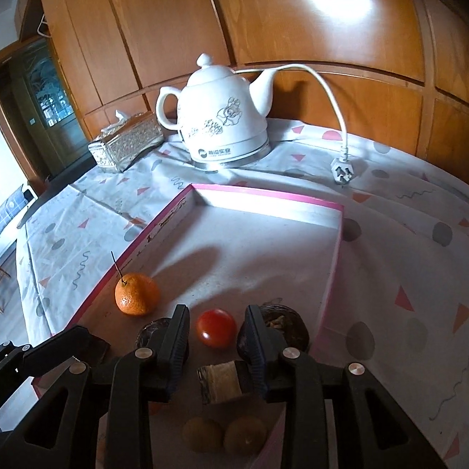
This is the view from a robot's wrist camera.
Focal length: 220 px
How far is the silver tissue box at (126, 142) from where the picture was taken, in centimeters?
45.4cm.
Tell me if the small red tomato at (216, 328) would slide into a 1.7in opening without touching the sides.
Yes.
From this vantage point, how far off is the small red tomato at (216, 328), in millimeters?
148mm.
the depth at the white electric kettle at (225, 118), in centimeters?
28.7cm.
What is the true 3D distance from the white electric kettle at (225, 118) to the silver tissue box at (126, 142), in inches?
11.4in.
